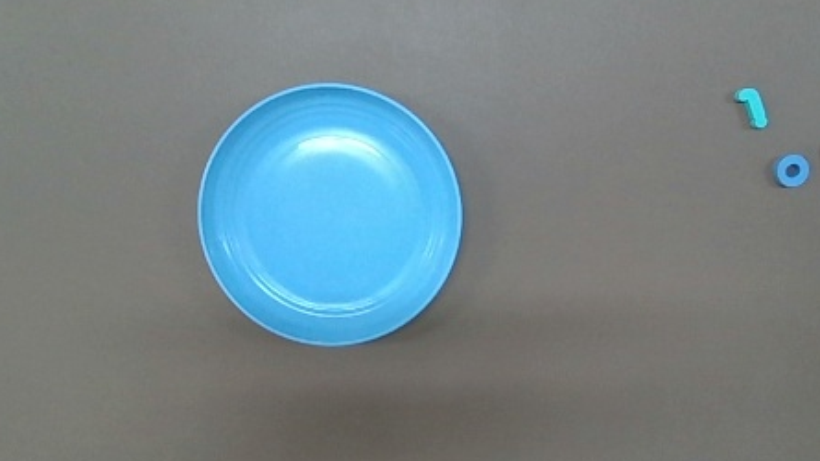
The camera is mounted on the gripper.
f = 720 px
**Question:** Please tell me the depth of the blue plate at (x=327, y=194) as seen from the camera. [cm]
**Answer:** ~55.1 centimeters

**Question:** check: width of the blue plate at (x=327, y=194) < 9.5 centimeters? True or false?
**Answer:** false

